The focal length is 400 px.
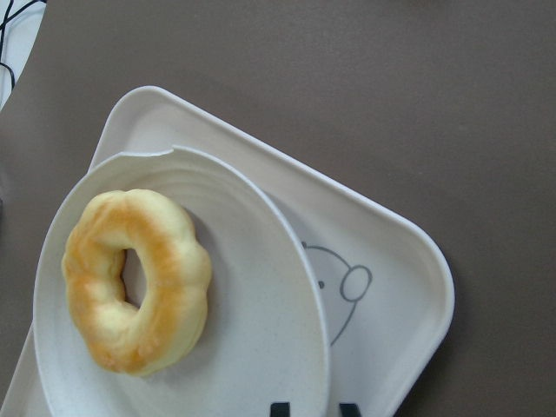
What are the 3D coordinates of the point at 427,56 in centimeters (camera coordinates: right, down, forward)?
(6.3, -6.5, 17.1)

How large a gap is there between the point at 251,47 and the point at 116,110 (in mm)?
96

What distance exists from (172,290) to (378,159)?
114mm

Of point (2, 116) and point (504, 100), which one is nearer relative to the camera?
point (504, 100)

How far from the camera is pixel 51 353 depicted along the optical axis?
0.245 m

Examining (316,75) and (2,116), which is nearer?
(316,75)

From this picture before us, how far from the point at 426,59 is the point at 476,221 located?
0.072 meters

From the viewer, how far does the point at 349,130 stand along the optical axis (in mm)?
187

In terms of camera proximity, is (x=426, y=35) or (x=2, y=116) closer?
(x=426, y=35)

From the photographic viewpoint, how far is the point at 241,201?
0.204m

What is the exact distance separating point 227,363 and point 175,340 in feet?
0.115

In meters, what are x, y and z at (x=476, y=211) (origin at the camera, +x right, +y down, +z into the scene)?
(0.080, 0.002, 0.162)

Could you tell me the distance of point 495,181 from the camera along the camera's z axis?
0.159 metres

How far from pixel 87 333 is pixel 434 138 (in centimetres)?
19.7

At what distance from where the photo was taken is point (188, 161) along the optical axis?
208 mm

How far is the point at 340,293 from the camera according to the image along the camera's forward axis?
0.187 m

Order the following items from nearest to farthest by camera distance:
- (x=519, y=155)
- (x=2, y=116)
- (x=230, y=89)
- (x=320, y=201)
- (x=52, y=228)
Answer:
(x=519, y=155), (x=320, y=201), (x=230, y=89), (x=52, y=228), (x=2, y=116)

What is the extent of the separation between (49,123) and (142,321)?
0.183 m

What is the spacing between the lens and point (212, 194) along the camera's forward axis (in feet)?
0.696

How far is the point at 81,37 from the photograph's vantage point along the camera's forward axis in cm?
27.8

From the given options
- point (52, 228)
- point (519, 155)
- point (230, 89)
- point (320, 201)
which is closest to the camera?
point (519, 155)

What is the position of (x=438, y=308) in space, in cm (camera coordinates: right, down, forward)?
(6.5, 4.1, 16.4)

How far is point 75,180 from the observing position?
28.0 centimetres
